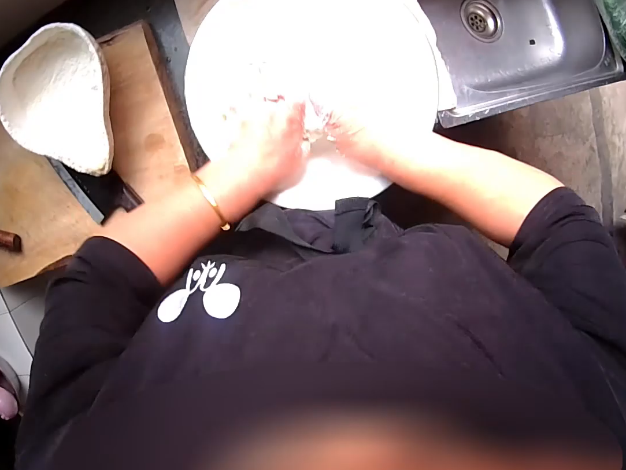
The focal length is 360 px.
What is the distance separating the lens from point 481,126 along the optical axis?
1.396 m

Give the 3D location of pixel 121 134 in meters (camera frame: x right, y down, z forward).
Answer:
(-0.257, -0.134, 0.417)

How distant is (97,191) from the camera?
0.431 m

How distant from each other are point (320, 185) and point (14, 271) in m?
0.570

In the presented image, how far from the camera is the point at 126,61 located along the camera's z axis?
0.392 m

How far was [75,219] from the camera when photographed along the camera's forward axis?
452 mm

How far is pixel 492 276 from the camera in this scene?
0.218 m

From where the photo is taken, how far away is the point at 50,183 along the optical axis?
1.416 feet

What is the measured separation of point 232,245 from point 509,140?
4.413 feet

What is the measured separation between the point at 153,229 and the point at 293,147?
0.169 metres

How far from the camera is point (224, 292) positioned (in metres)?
0.225

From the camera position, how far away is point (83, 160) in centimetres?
36.8

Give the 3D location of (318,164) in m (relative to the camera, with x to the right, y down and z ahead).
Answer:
(0.008, -0.094, 0.474)

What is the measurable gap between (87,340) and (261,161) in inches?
9.21

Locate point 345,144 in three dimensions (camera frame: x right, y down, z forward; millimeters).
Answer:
(36, -97, 379)

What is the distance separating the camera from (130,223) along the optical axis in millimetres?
293
